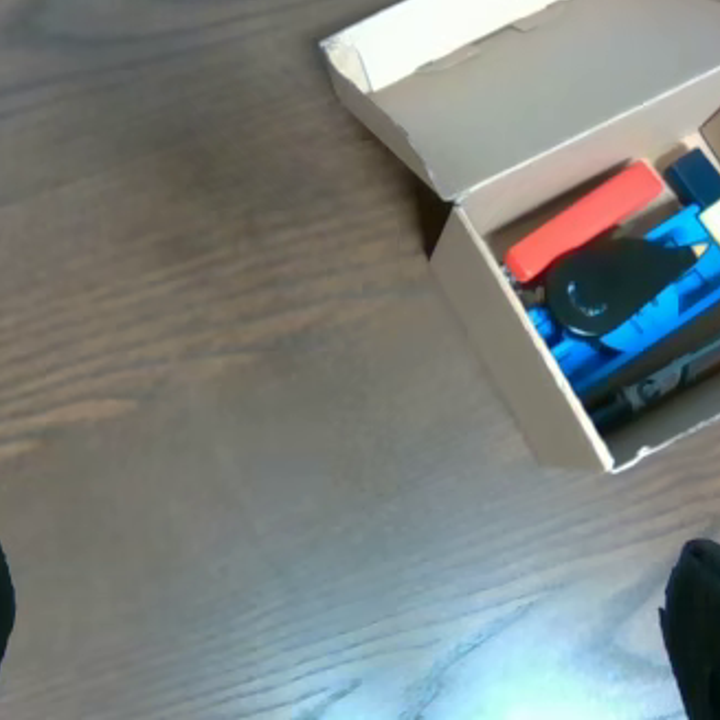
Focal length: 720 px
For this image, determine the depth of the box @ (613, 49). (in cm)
37 cm
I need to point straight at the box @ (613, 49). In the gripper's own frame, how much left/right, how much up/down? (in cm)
right: 15 cm, then up: 4 cm
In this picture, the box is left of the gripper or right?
right
